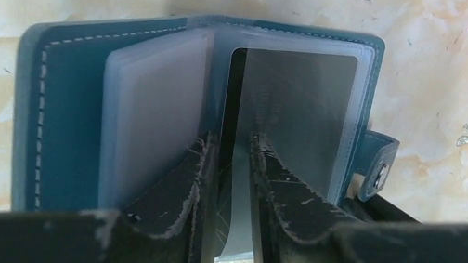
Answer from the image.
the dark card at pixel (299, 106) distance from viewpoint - 14.8cm.
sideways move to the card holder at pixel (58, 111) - Left by 3.9cm.
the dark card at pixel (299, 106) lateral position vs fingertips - Right by 2.4cm.
